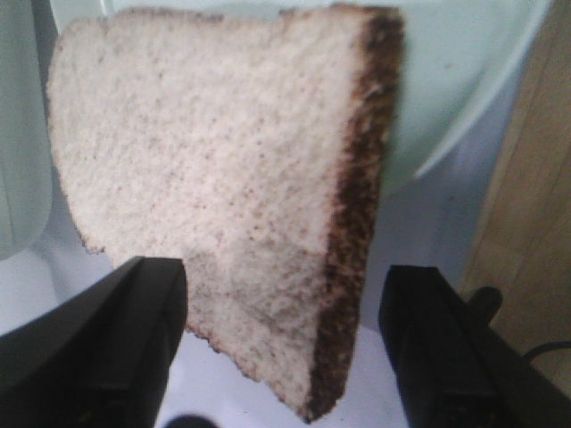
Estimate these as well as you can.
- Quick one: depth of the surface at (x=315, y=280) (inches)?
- roughly 4.3 in
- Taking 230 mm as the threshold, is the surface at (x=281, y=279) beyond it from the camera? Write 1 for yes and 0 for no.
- 0
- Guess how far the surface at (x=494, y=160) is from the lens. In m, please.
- roughly 0.112 m
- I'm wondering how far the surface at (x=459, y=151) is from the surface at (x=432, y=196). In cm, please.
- roughly 1.5 cm
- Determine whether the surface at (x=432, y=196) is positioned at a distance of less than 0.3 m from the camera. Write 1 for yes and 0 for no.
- 1
